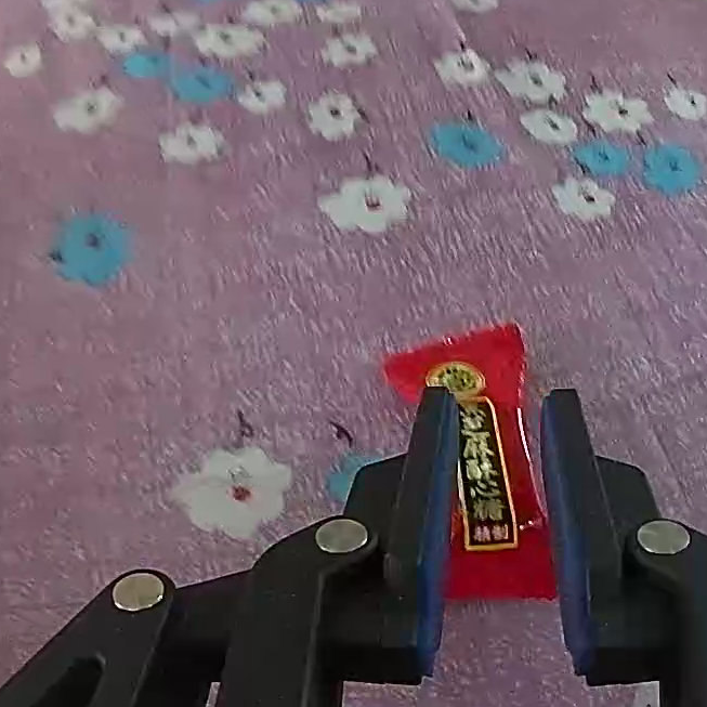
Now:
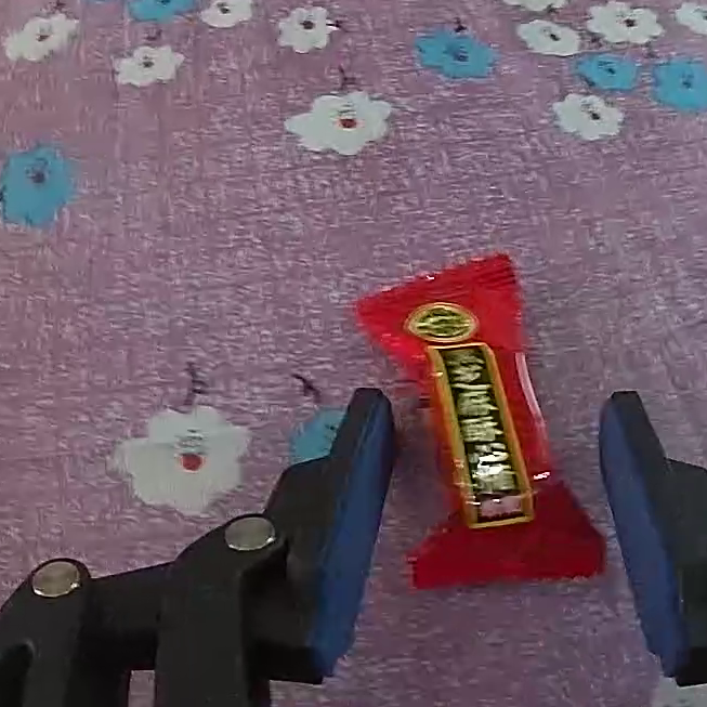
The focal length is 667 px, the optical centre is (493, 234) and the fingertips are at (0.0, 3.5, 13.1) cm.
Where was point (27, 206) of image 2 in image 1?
[84, 265]
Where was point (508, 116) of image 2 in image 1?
[513, 200]
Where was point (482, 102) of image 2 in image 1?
[490, 187]
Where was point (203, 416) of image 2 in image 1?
[250, 455]
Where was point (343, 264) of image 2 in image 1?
[371, 328]
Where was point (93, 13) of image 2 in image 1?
[137, 90]
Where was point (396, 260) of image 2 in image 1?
[416, 326]
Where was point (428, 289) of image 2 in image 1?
[444, 351]
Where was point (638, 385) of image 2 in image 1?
[622, 433]
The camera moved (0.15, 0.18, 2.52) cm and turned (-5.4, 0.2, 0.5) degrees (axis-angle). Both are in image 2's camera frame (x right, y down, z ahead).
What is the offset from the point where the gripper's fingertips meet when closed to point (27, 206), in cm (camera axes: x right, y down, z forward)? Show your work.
Match in image 1: (84, 265)
Lens distortion: too large to triangulate
Depth: about 14.0 cm
Right of the camera: about -11.9 cm
Down from the camera: about -0.7 cm
From the fingertips = (right, down, depth) - fingertips = (-11.9, -0.7, 14.0) - (0.0, 3.5, 13.1) = (-11.9, -4.2, 0.9) cm
Would closing now pinch that exact spot? no
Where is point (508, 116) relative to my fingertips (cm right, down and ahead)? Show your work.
Match in image 1: (513, 200)
Lens distortion: small
Corrected for the turn = (513, 200) rotated by (5.4, -0.2, -0.5) degrees = (510, 136)
Disparity in y = 136 - 116 = 20 px
Pixels from centre = 136 - 234 = -98 px
Depth = (focal length * move down - pixels from centre * move ahead) / disparity = (667 * 0.18 - (-98) * 2.52) / 20 = (120.06 - (-246.96)) / 20 = 367.02 / 20 = 18.4 cm
Right of the camera = (x - centre x) * depth / focal length = (508 - 493) * 18.4 / 667 = 0.4 cm
Down from the camera = (y - centre y) * depth / focal length = (116 - 234) * 18.4 / 667 = -3.3 cm
From the fingertips = (right, down, depth) - fingertips = (0.4, -3.3, 18.4) - (0.0, 3.5, 13.1) = (0.4, -6.8, 5.3) cm
Would closing now pinch that exact spot? no
